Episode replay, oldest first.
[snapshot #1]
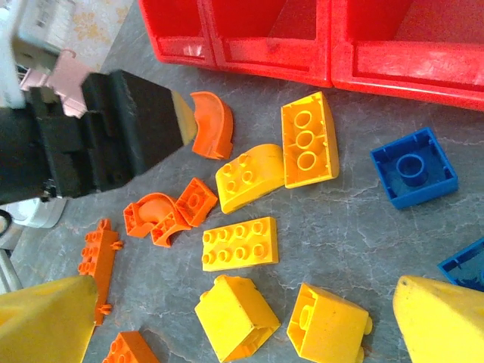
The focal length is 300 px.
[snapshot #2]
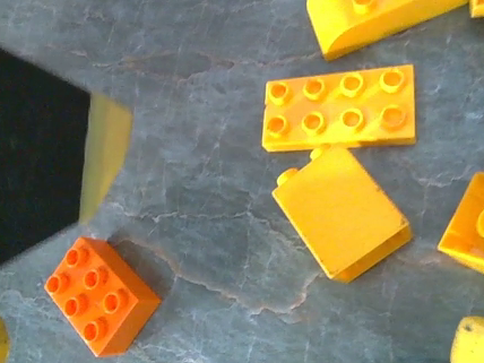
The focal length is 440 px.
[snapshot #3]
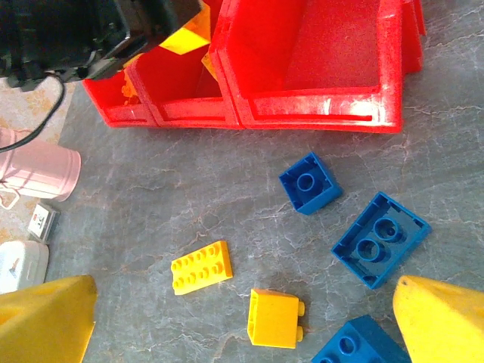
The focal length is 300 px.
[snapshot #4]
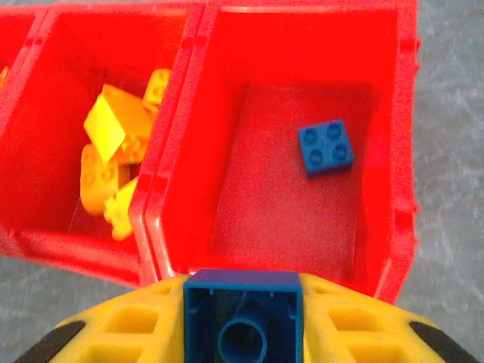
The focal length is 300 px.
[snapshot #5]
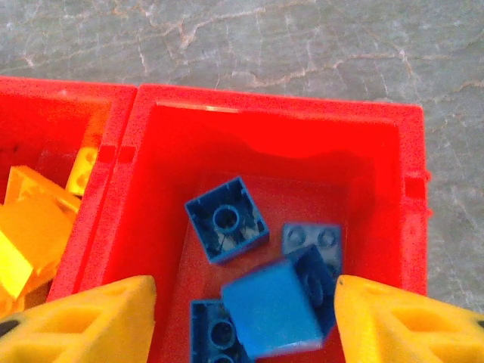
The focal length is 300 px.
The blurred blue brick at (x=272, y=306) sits 4.8 inches from the camera.
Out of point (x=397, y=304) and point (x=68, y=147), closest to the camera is point (x=397, y=304).
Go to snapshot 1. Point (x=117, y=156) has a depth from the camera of 6.5 inches.
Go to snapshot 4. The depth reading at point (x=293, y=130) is 9.0 inches.
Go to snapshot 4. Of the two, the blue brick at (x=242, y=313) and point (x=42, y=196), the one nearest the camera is the blue brick at (x=242, y=313).
